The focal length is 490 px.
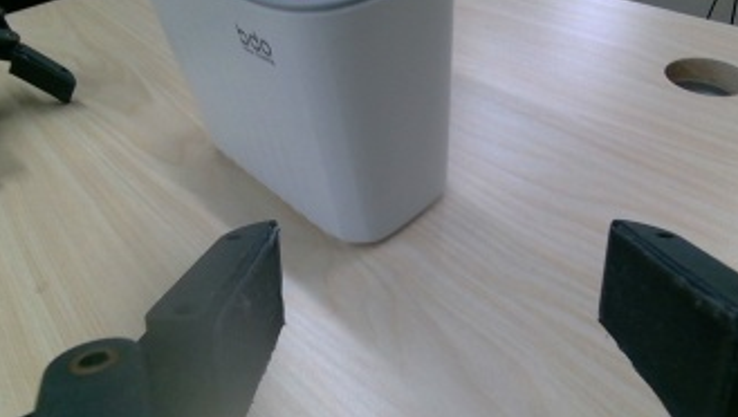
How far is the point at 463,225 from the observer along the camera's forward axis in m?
0.229

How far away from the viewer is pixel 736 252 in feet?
0.655

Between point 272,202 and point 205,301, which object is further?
point 272,202

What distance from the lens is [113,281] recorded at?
22.8cm

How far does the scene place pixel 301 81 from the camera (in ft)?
0.542

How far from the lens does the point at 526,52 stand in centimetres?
34.5

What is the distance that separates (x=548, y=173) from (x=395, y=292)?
10.7 cm

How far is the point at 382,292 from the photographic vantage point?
206mm

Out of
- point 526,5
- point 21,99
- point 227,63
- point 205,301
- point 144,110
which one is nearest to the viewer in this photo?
point 205,301

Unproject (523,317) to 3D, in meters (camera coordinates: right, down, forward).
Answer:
(0.062, 0.043, 0.189)

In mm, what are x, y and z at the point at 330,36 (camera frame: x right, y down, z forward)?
(-11, -52, 151)

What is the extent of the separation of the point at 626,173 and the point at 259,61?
186mm

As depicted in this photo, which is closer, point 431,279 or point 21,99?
point 431,279

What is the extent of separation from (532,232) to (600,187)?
0.158 feet

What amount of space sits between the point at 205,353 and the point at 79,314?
0.600ft

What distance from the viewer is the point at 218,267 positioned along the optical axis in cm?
7.9

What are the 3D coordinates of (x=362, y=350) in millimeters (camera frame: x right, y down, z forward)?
(-2, 55, 187)

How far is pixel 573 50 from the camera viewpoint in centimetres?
34.2

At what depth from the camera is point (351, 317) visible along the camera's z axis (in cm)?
19.9

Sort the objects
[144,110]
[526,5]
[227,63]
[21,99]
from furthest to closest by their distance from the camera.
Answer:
[526,5] > [21,99] > [144,110] > [227,63]

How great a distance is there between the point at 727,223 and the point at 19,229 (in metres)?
0.348

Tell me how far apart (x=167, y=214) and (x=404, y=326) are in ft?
0.464
